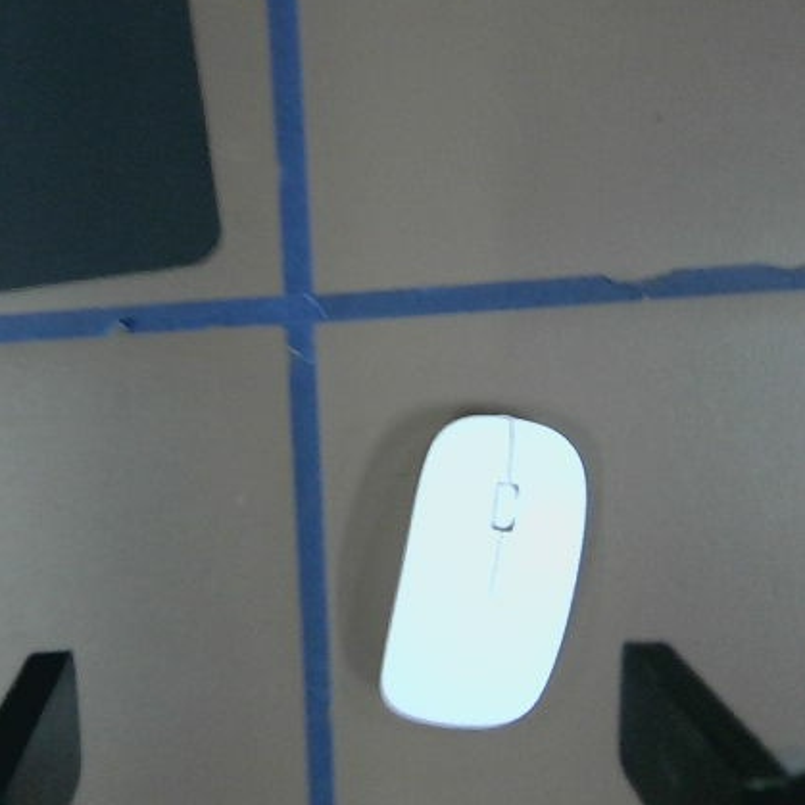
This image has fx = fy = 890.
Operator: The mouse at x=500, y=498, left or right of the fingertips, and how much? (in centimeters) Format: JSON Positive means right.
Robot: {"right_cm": 6.3}
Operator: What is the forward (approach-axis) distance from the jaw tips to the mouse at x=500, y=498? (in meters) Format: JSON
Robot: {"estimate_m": 0.140}
